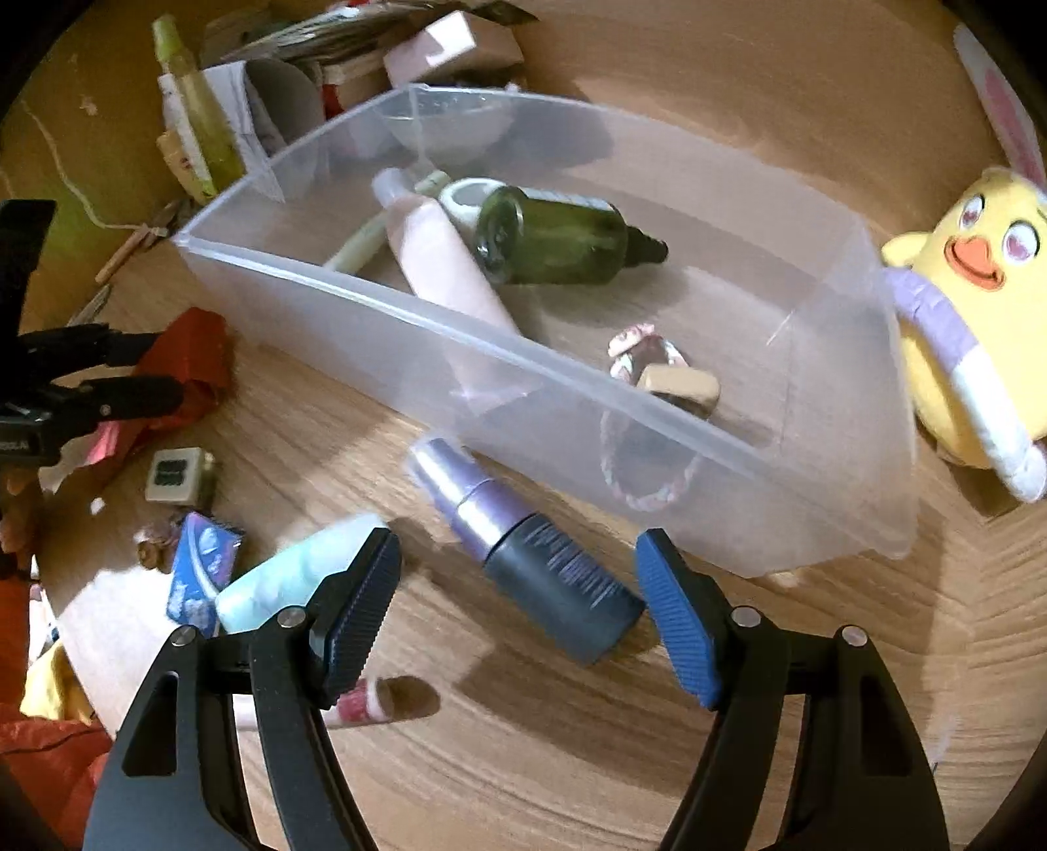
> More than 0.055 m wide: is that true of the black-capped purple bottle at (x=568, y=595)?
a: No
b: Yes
a
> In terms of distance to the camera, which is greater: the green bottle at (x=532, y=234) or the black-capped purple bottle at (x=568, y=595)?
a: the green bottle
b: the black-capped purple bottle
a
